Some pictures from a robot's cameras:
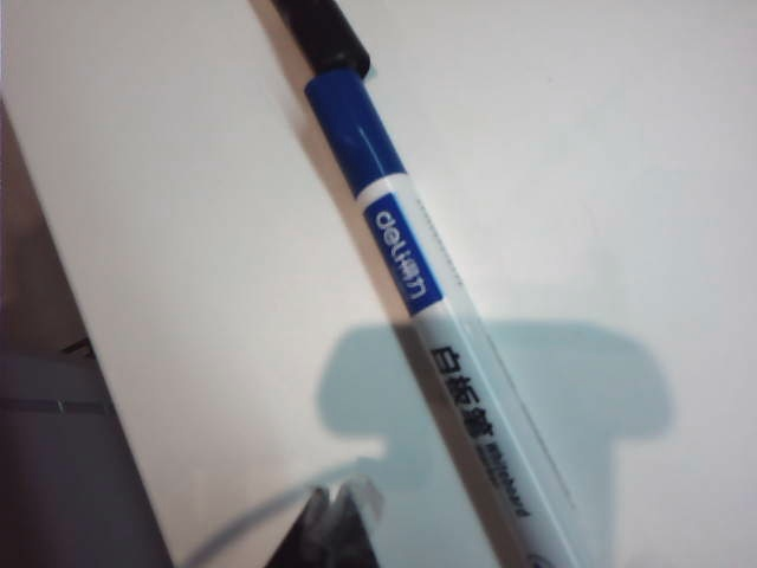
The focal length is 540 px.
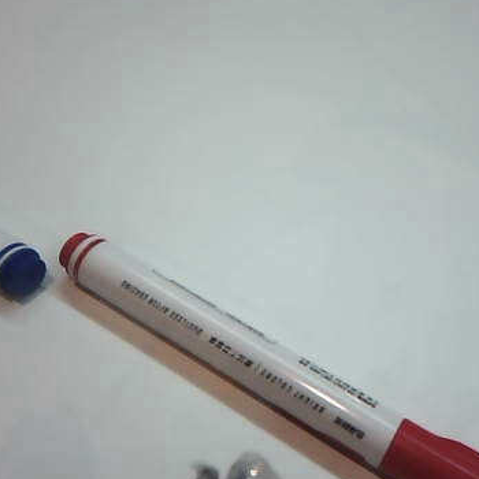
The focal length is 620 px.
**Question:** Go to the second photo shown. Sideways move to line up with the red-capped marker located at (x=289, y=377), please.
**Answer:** Just about 0.009 metres to the right.

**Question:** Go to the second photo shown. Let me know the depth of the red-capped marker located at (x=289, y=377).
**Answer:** Looks like 0.169 metres.

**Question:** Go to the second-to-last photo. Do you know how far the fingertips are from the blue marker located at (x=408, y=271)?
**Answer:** Roughly 0.051 metres.

